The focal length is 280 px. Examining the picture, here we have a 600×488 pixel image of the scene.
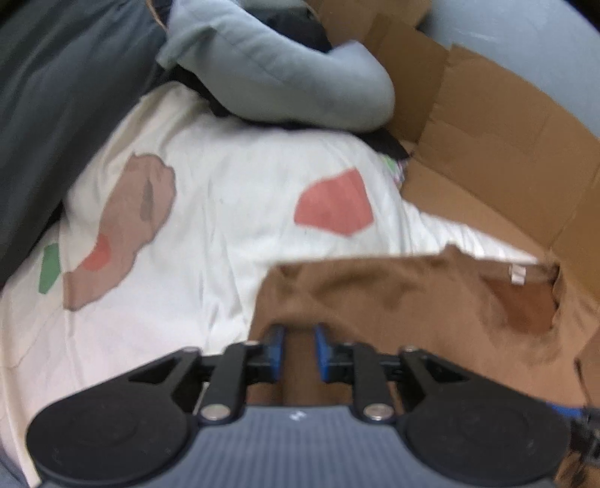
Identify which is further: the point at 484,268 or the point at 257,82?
the point at 484,268

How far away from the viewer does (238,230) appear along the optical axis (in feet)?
0.634

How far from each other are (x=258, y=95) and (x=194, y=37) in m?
0.078

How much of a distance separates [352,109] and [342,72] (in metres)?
0.039

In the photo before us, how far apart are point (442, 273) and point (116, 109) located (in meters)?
0.338

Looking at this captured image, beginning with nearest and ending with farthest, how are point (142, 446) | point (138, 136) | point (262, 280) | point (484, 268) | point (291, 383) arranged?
point (142, 446)
point (291, 383)
point (262, 280)
point (138, 136)
point (484, 268)

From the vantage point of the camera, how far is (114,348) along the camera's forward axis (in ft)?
0.498

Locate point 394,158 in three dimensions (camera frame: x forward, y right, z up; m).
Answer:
(0.314, 0.123, 0.133)

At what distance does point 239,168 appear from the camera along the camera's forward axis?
0.204 meters

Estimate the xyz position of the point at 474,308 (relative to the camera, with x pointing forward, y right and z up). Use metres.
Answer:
(0.203, 0.155, -0.039)

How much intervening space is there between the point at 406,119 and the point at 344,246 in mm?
318

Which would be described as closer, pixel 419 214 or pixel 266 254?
pixel 266 254

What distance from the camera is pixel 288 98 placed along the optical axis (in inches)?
8.05

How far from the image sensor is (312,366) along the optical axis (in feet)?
0.520

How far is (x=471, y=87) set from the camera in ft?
0.914

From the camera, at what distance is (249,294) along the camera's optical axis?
183mm

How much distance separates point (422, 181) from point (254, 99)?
0.933 ft

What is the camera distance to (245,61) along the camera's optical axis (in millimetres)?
175

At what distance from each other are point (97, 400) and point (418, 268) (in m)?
0.229

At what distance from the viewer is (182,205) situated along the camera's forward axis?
19.4 centimetres

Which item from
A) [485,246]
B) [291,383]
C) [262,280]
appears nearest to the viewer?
[291,383]

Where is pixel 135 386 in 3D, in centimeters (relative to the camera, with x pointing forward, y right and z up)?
(6.4, -4.6, -3.5)

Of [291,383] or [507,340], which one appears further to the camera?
[507,340]
